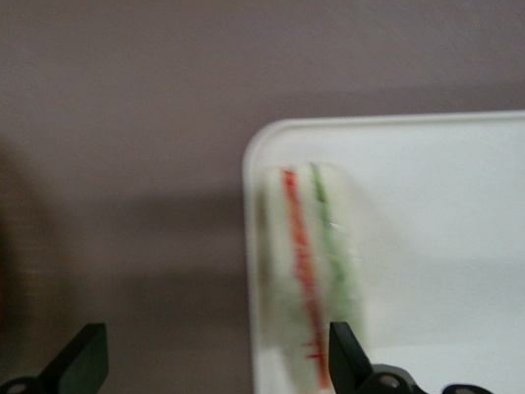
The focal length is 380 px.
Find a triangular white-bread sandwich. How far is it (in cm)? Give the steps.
Location: (313, 256)
Opposite edges: (271, 288), (355, 278)
Apparent size = √((355 - 271)² + (288 - 278)²) = 85 px
Physical size ≈ 5.7 cm
Depth = focal length × physical size / apparent size = 380 × 5.7 / 85 = 25.5 cm
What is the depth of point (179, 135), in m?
0.28
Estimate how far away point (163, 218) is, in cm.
30.0
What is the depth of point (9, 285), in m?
0.33
